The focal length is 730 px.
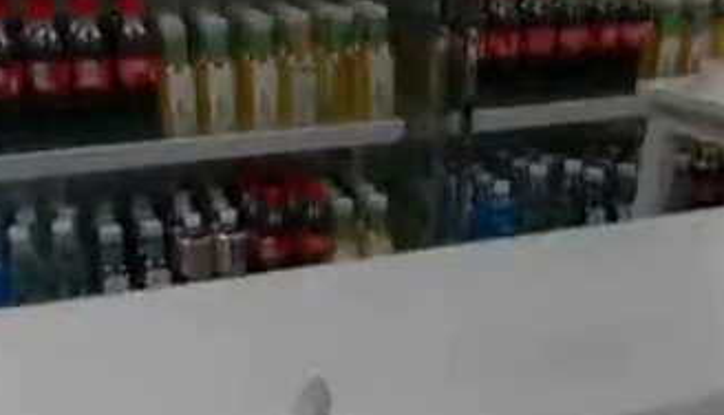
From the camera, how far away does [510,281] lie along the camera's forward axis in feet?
1.733

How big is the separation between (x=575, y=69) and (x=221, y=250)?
2.556 ft

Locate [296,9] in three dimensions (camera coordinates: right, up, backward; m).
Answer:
(-0.119, 0.348, -1.316)

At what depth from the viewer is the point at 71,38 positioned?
1.139 m

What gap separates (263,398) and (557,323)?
199mm

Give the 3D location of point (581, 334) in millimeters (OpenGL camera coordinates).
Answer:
(131, -78, -456)

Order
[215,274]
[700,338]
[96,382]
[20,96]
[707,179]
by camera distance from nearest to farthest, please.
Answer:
[96,382] < [700,338] < [20,96] < [215,274] < [707,179]

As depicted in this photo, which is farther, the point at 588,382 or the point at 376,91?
the point at 376,91

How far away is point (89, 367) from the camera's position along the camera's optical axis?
0.397 metres

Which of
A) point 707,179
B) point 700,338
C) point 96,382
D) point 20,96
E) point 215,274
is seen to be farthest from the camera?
point 707,179

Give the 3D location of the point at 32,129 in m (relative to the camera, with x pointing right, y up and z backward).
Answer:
(-0.546, 0.131, -1.159)

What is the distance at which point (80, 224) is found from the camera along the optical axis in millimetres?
1271

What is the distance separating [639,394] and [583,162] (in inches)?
50.50

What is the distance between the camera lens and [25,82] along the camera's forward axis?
112.3 cm

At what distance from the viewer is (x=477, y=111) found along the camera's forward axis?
142.3 cm

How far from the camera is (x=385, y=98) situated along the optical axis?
4.460 ft

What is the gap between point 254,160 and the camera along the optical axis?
57.73 inches

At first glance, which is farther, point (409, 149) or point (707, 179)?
point (707, 179)

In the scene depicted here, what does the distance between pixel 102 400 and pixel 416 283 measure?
23.6 cm

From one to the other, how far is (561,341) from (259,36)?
0.933 metres

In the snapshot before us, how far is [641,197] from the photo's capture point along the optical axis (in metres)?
1.428

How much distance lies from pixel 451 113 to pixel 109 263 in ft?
2.133

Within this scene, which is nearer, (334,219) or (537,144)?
(334,219)
